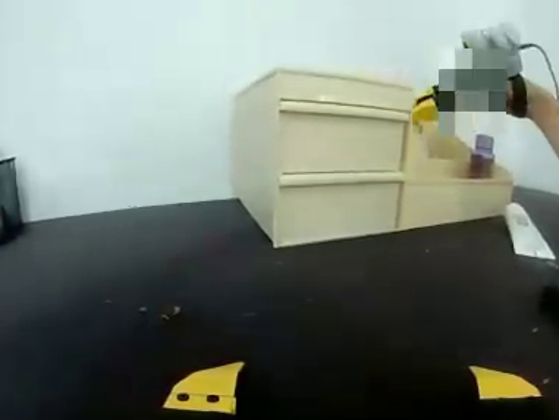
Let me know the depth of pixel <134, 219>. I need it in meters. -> 0.358 meters
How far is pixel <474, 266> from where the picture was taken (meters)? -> 0.207 meters
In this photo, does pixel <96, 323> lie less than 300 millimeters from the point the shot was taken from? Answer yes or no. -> yes
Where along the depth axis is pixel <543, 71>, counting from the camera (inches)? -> 20.9 inches
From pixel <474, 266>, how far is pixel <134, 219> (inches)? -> 14.5 inches
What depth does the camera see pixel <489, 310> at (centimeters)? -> 14.7 centimeters
